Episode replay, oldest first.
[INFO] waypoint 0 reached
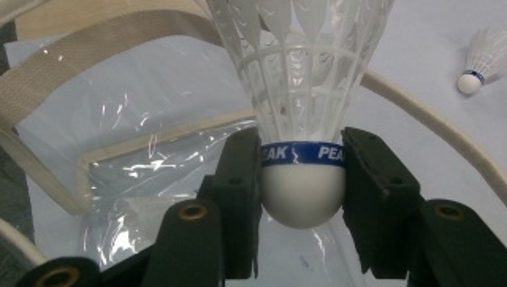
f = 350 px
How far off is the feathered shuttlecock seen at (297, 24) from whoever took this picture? Estimated at 87mm.
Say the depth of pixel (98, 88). Roughly 347mm.
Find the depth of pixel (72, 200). Around 252mm.
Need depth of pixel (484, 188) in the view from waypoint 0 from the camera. It's about 375mm away.
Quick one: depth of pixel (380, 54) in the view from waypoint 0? Its depth is about 423mm.
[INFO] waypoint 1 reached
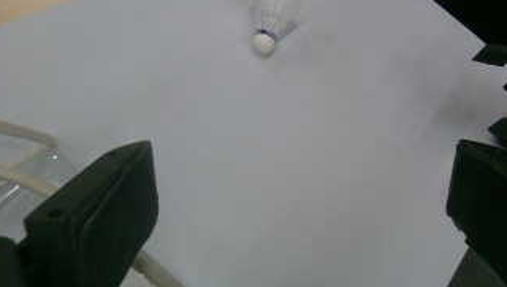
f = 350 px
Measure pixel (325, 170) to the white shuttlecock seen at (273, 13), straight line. Estimated: 190mm.
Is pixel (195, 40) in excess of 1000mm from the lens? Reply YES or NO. NO
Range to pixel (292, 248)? It's about 325mm away.
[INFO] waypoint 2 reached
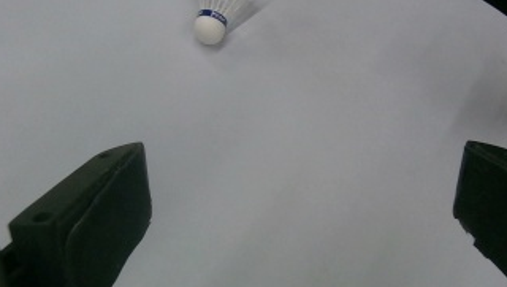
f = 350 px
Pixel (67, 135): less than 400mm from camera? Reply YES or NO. YES
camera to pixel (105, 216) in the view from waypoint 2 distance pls I'd estimate 74mm.
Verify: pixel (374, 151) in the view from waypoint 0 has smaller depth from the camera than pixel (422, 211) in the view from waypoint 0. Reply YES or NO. NO
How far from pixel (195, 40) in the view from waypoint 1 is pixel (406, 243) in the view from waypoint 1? Around 321mm, point to point.
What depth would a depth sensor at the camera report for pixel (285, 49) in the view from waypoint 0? Pixel (285, 49) in the view from waypoint 0 sits about 88mm away.
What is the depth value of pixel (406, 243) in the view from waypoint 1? Roughly 354mm from the viewpoint.
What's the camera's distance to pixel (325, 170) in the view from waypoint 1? 368mm.
